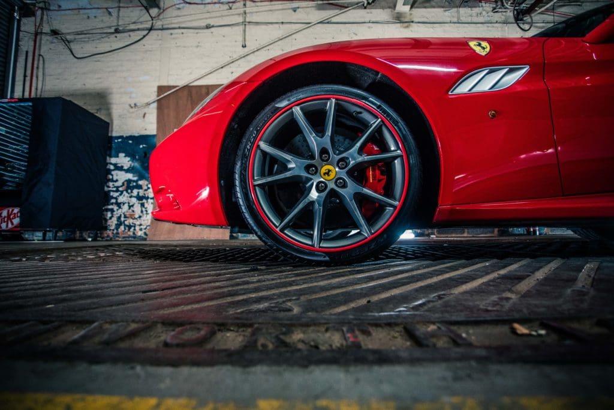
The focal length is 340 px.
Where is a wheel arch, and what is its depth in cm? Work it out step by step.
Position in the image: (333, 77)
Edges: (229, 122), (432, 131)
Size in the image = sqrt((432 - 229)^2 + (131 - 122)^2) = 203 px
True size: about 73.2 cm
Depth = focal length * true size / size in the image = 340 * 73.2 / 203 = 122.6 cm
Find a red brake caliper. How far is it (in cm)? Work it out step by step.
Position in the image: (373, 180)
Edges: (370, 215), (375, 144)
Size in the image = sqrt((375 - 370)^2 + (215 - 144)^2) = 71 px
True size: about 26.3 cm
Depth = focal length * true size / size in the image = 340 * 26.3 / 71 = 125.9 cm
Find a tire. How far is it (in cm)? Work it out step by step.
Position in the image: (328, 175)
Edges: (234, 175), (420, 175)
Size in the image = 420 - 234 = 186 px
True size: about 64.6 cm
Depth = focal length * true size / size in the image = 340 * 64.6 / 186 = 118.1 cm
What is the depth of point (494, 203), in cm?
114.1
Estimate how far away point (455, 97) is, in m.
1.13
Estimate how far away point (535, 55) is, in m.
1.14
